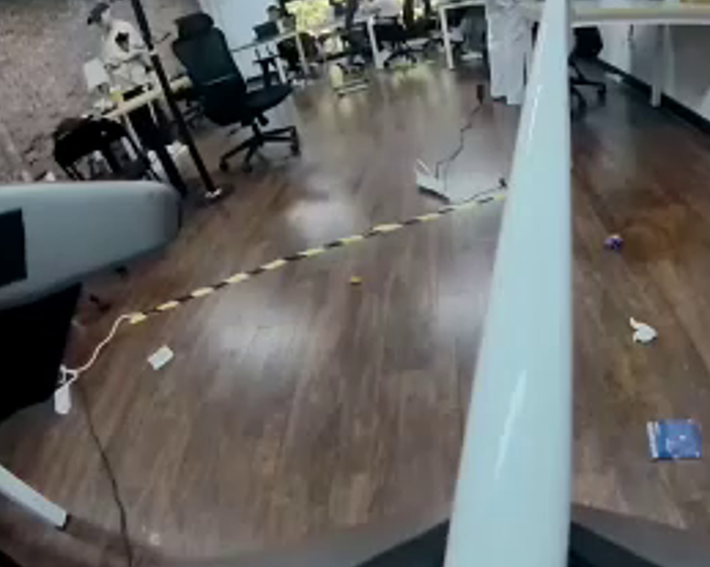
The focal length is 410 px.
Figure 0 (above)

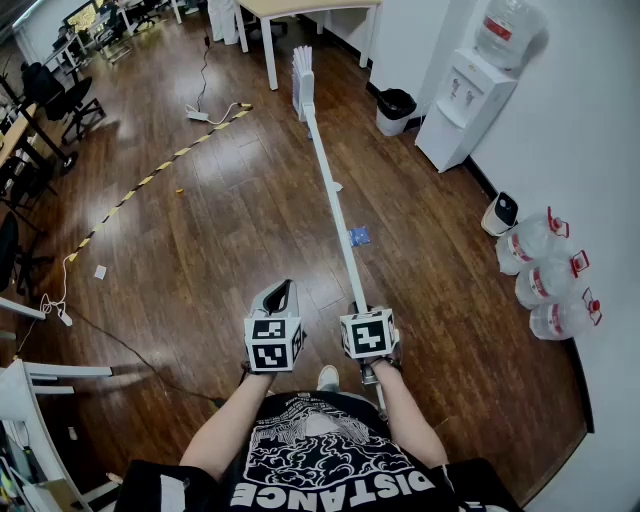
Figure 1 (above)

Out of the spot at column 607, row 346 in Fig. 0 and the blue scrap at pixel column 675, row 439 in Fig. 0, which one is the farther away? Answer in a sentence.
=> I think the spot at column 607, row 346 in Fig. 0.
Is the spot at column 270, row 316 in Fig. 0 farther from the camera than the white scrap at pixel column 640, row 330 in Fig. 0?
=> Yes
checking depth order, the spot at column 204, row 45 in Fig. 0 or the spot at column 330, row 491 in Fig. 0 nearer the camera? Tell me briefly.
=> The spot at column 330, row 491 in Fig. 0.
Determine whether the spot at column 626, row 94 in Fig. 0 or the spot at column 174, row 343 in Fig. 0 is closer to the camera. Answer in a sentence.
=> The closer one is the spot at column 174, row 343 in Fig. 0.
